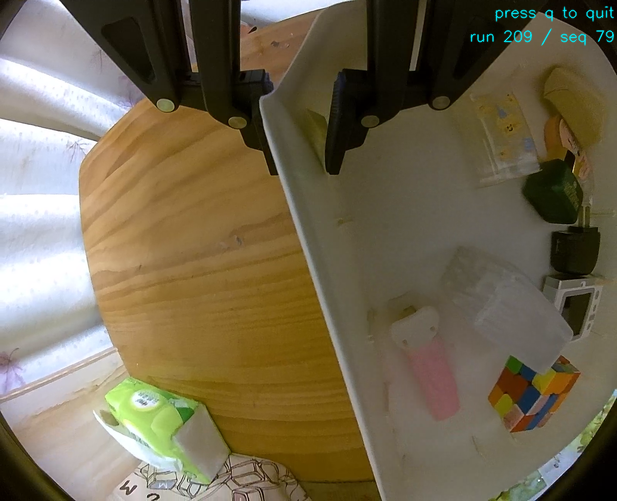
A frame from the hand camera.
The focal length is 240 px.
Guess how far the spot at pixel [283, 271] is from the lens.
7 in
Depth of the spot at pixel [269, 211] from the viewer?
7 in
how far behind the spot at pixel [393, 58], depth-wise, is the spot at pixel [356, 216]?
4 in
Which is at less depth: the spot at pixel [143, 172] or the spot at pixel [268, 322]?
the spot at pixel [268, 322]
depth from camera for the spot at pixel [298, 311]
7 in
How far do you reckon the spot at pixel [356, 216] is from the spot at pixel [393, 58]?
4 in
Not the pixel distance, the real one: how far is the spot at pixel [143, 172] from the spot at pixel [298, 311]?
8 in
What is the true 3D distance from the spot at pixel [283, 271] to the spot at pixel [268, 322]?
2 in
